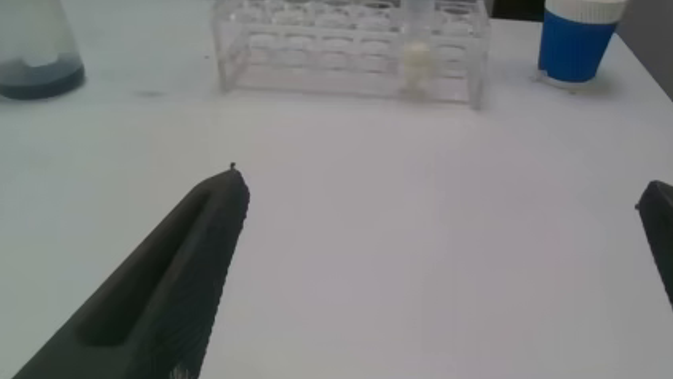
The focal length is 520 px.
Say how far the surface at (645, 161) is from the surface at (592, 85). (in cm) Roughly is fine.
14

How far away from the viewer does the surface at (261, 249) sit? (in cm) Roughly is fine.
33

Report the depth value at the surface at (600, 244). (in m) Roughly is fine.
0.32

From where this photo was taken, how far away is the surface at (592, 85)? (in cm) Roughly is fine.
50

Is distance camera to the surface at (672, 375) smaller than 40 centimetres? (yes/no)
yes

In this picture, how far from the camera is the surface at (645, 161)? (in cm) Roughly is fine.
39

